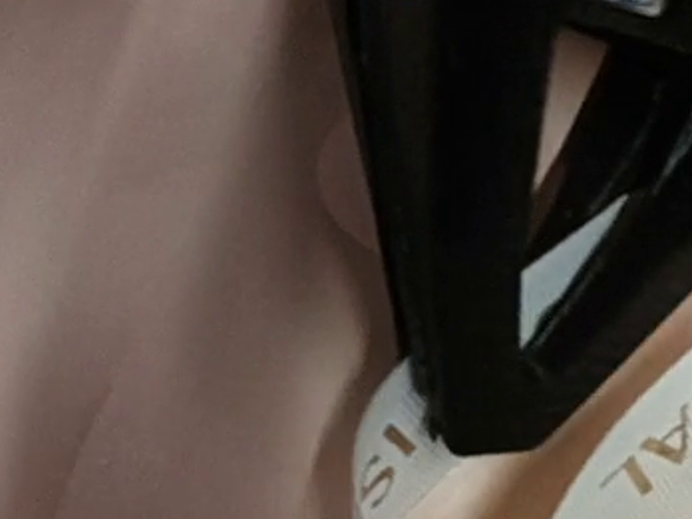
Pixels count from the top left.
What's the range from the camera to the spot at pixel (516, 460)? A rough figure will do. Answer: 10 cm.
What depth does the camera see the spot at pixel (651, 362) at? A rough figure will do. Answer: 9 cm.
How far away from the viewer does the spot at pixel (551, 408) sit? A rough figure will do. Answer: 8 cm.
